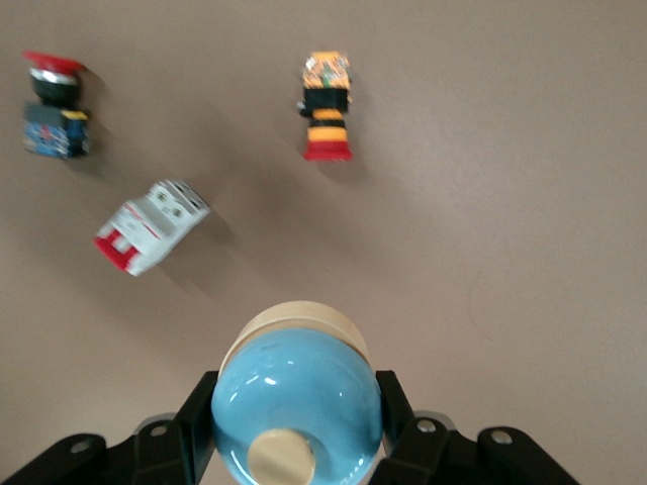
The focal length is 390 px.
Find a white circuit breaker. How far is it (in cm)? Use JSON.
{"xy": [152, 222], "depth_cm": 28.7}
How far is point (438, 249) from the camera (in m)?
0.33
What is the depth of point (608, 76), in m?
0.28
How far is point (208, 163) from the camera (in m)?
0.33
